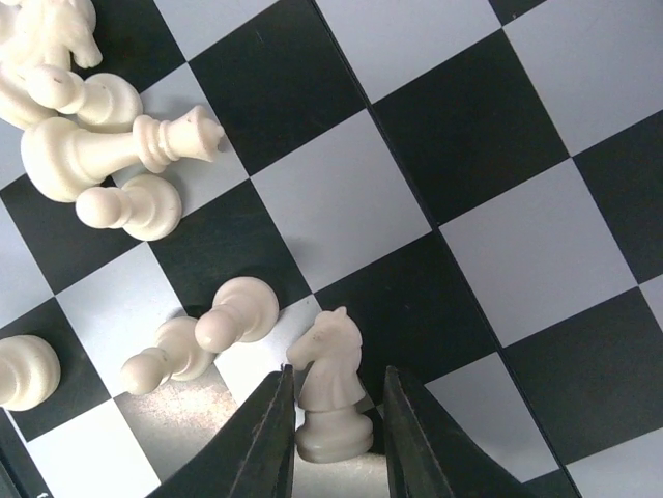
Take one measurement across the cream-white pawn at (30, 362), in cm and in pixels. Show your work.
Physical span ≈ 1.9 cm
Edge pixels: (30, 335), (30, 408)
Span in pixels = 408 - 335 = 73 px
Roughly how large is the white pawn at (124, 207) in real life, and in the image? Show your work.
Physical span ≈ 2.3 cm
Edge pixels: (76, 207), (181, 207)
Span in pixels = 181 - 76 = 105 px
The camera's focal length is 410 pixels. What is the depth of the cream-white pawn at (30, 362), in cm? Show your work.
Depth = focal length * physical span / span in pixels = 410 * 1.9 / 73 = 10.7 cm
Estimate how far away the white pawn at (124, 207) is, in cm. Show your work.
Depth = focal length * physical span / span in pixels = 410 * 2.3 / 105 = 9.0 cm
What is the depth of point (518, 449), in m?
0.09
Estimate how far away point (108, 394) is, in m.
0.11
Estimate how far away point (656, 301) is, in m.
0.09
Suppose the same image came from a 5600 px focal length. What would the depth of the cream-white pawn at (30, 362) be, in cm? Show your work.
Depth = focal length * physical span / span in pixels = 5600 * 1.9 / 73 = 145.8 cm
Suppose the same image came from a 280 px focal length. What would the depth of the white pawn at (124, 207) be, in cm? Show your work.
Depth = focal length * physical span / span in pixels = 280 * 2.3 / 105 = 6.1 cm
